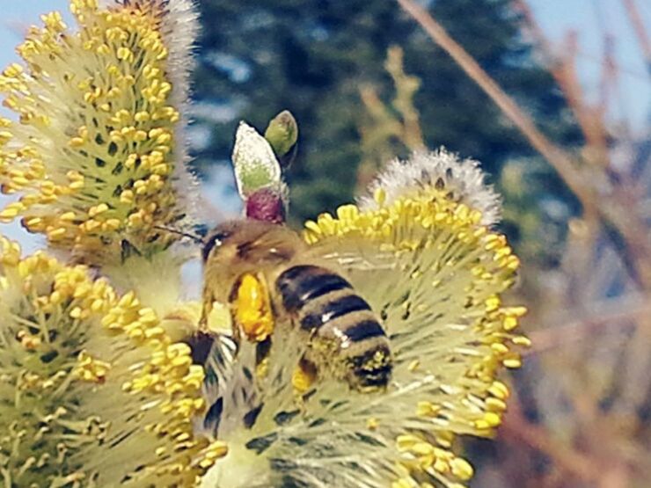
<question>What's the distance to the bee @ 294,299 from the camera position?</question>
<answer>approx. 12.4 cm</answer>
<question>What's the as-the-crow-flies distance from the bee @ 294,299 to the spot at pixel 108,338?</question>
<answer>approx. 1.5 cm</answer>
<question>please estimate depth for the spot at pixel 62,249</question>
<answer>approx. 12.3 cm</answer>
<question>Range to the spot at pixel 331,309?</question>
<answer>approx. 12.1 cm</answer>
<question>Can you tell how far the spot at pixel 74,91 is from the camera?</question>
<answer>approx. 12.7 cm</answer>
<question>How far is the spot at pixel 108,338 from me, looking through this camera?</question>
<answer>approx. 11.3 cm</answer>
